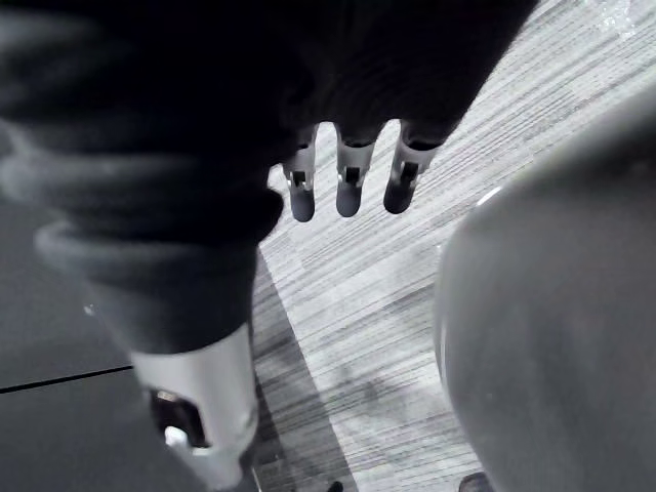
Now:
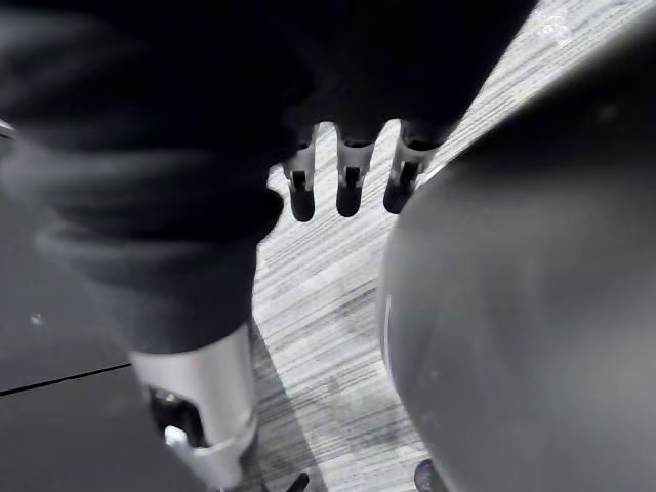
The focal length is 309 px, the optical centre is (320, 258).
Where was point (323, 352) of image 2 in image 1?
[360, 356]
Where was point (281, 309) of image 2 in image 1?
[316, 310]
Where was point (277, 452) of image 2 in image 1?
[309, 458]
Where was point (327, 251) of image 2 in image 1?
[366, 252]
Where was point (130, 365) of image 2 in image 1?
hidden
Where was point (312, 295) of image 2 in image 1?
[349, 297]
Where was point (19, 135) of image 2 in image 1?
on the gripper
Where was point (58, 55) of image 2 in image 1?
on the gripper
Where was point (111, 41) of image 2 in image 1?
on the gripper
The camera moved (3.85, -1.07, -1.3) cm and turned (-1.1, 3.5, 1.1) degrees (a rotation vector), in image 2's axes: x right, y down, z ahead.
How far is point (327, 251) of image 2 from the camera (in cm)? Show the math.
Match in image 1: (366, 252)
Lens distortion: small
Corrected for the turn = (366, 252) rotated by (1.1, -3.5, -1.1) degrees = (347, 245)
Shift in x = 347 - 327 = 20 px
Pixels from centre = 347 - 320 = 27 px
Depth = (focal length * move right - pixels from centre * move ahead) / shift = (309 * 3.85 - 27 * (-1.3)) / 20 = (1189.65 - (-35.1)) / 20 = 1224.75 / 20 = 61.2 cm
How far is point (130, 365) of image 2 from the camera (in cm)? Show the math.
Match in image 1: hidden, so can't triangulate
Estimated depth ~ 44.9 cm
